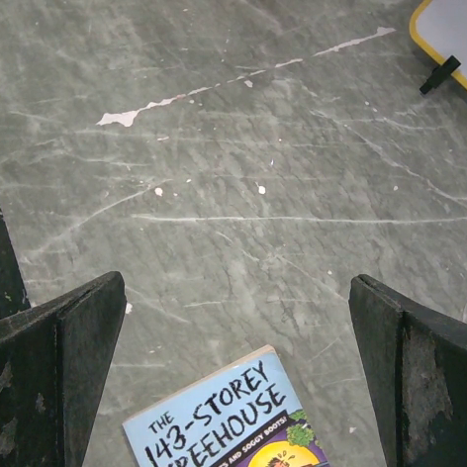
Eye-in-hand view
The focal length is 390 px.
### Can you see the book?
Yes

